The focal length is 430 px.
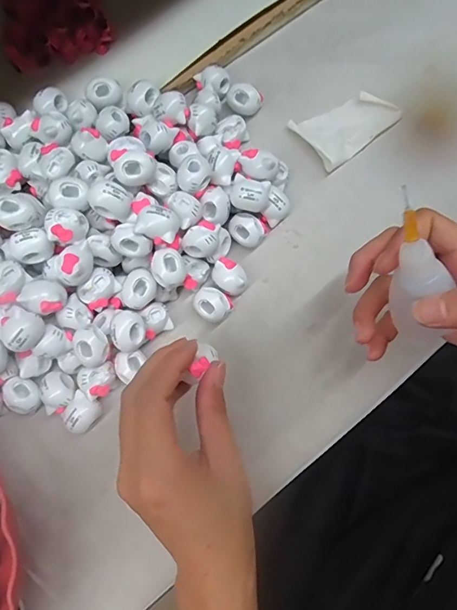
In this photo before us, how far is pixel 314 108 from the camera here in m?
0.330

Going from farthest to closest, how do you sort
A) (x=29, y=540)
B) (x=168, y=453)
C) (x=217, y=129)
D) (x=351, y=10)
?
(x=351, y=10), (x=217, y=129), (x=29, y=540), (x=168, y=453)

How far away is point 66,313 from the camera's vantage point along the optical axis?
266mm

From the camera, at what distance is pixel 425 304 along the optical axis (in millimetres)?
209

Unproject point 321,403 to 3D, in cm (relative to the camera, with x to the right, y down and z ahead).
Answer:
(6.2, 6.6, 28.5)

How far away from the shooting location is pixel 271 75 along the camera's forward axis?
1.105ft

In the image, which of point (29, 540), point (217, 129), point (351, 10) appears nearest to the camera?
point (29, 540)

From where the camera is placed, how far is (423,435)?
364mm

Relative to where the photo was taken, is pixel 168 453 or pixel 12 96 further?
pixel 12 96

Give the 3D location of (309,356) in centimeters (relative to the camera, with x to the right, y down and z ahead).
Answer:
(5.5, 3.5, 29.1)

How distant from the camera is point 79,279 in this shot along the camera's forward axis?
0.842 ft

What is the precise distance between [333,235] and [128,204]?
0.144 m

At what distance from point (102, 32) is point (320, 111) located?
17.7 centimetres

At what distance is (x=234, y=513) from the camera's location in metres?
0.209

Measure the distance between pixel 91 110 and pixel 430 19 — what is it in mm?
284

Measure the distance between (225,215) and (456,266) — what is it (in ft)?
0.468

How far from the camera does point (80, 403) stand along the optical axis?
0.886 feet

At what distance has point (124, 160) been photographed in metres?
0.259

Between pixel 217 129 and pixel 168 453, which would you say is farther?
pixel 217 129

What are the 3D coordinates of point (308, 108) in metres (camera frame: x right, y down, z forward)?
(0.062, -0.151, 0.330)

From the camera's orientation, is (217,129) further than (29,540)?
Yes

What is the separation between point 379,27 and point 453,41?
0.197 ft

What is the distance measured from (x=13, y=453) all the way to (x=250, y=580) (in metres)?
0.172
